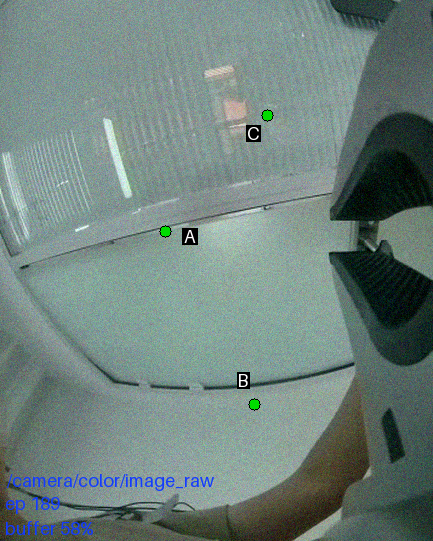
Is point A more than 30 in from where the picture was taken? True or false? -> False
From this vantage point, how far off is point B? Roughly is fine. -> 31 in, roughly.
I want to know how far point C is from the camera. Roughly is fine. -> Its depth is about 11 in.
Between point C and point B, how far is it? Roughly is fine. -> ~43 in
